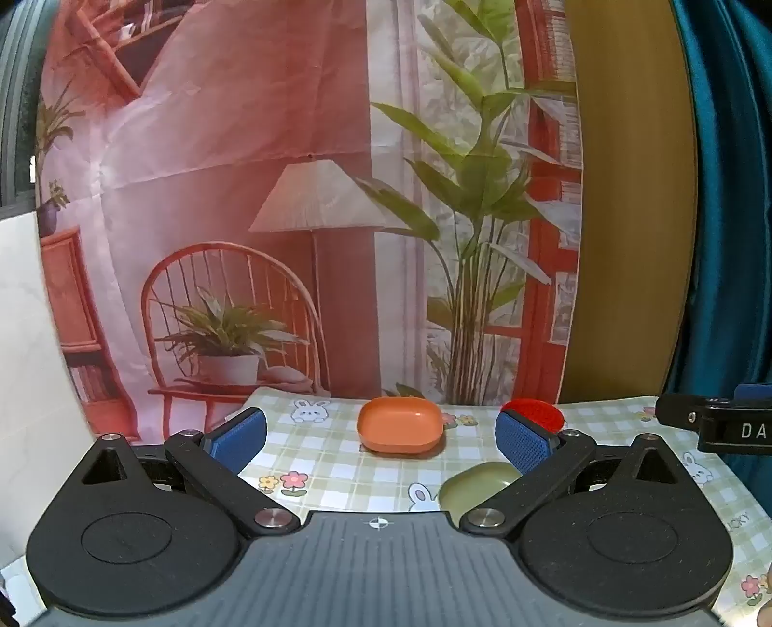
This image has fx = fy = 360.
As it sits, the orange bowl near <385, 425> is 1.1 inches tall.
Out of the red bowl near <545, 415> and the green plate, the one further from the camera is the red bowl.
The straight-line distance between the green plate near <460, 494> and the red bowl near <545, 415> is 9.7 inches.
